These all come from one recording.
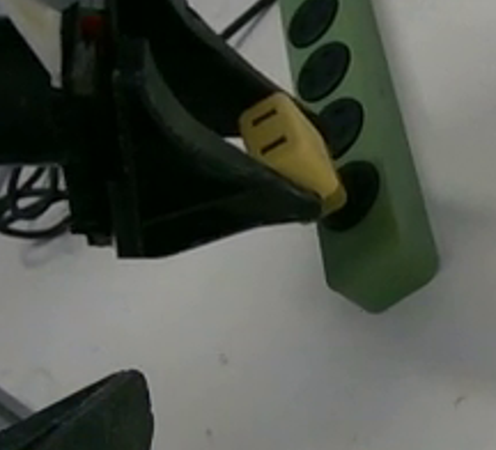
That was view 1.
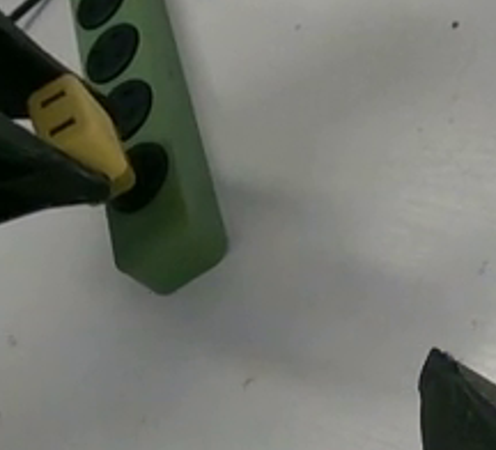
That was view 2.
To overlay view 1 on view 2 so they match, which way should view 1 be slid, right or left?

left

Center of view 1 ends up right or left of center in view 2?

left

